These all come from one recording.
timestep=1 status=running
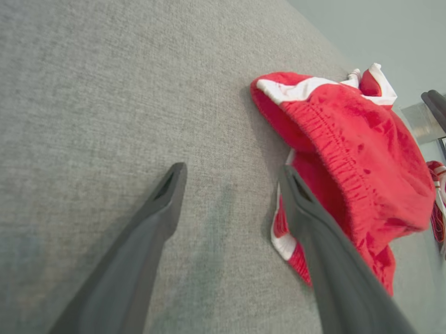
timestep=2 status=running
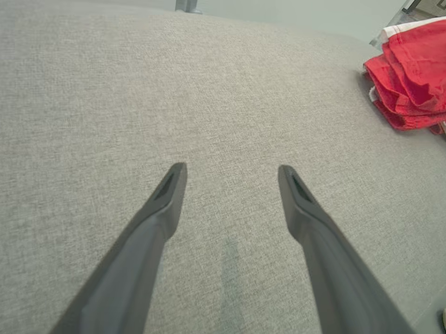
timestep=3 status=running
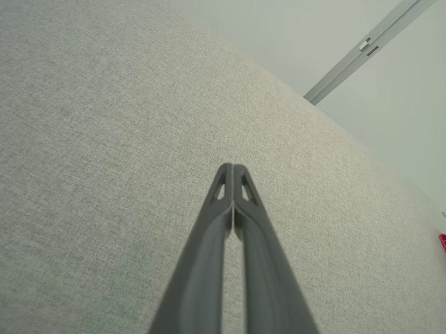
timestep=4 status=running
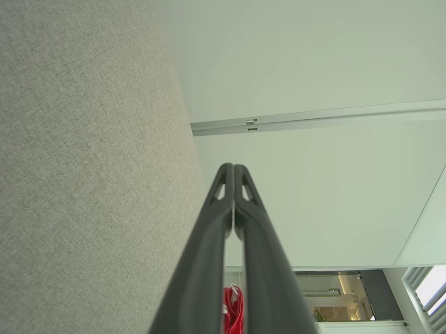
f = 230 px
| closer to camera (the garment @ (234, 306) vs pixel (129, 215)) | Pixel (129, 215). |
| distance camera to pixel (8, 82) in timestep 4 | 4 inches. |
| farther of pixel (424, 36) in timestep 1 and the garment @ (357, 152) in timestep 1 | Pixel (424, 36) in timestep 1. |
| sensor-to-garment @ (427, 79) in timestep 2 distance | 11 inches. |
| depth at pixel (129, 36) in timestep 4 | 8 inches. |
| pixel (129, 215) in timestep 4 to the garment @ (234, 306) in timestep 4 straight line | 17 inches. |
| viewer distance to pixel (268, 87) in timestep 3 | 14 inches. |
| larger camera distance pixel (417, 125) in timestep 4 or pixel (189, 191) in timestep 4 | Pixel (417, 125) in timestep 4. |
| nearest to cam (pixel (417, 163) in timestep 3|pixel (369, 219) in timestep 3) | Pixel (369, 219) in timestep 3. |
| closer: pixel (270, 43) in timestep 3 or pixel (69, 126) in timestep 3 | Pixel (69, 126) in timestep 3. |
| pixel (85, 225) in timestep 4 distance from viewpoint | 6 inches. |
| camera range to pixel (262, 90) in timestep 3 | 13 inches. |
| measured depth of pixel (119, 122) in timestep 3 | 7 inches. |
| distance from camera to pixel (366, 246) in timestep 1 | 5 inches. |
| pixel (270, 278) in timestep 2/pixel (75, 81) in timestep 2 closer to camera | Pixel (270, 278) in timestep 2. |
